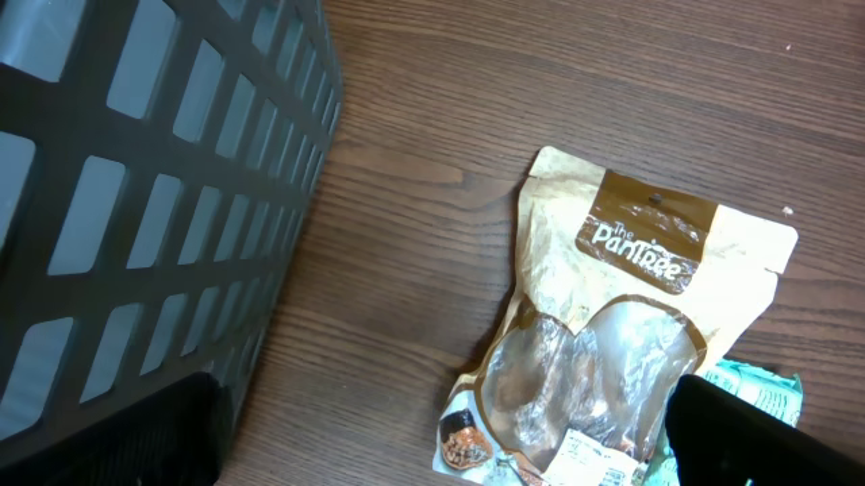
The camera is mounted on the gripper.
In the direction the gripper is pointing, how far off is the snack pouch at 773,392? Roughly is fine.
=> 13 cm along the approach axis.
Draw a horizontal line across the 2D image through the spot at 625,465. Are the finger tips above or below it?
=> The finger tips appear above the spot at 625,465 in the 2D image.
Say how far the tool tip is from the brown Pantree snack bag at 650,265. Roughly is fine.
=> 21 cm, roughly.
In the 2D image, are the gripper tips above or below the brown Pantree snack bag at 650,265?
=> The gripper tips appear below the brown Pantree snack bag at 650,265 in the 2D image.
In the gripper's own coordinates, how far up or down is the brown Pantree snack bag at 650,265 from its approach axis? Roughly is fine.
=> Move 5 cm down.
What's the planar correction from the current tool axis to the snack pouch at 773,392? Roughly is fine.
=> It's 21 cm to the right and 12 cm down.
